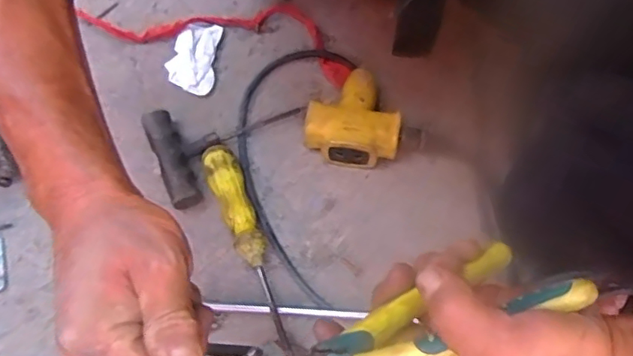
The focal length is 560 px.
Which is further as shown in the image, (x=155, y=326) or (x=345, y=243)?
(x=345, y=243)

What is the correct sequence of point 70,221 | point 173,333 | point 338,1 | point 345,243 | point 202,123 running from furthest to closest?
point 338,1 → point 202,123 → point 345,243 → point 70,221 → point 173,333

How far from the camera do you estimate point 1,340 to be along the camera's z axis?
0.46 meters

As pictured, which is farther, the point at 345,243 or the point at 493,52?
the point at 493,52

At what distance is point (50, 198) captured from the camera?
0.31 metres

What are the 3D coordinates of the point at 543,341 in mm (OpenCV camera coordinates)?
(99, 71, 231)

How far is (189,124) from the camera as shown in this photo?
0.54 m

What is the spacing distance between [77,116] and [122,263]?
90mm

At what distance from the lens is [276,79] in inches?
22.17

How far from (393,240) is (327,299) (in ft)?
0.25

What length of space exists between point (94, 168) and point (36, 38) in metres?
0.07

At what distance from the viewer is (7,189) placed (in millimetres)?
526

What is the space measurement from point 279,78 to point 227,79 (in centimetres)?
5.1

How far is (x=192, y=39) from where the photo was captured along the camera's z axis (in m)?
0.59

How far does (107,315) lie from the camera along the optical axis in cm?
26.5

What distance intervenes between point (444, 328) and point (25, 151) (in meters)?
0.23

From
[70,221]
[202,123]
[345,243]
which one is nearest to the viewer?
[70,221]

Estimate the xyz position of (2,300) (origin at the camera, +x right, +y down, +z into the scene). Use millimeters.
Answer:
(-257, 101, 476)

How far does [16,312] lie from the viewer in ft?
1.55

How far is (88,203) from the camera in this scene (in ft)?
0.97

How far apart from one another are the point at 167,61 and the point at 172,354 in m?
0.38

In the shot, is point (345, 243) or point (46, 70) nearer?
point (46, 70)

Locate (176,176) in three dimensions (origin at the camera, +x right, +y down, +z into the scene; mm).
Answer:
(-122, -1, 507)
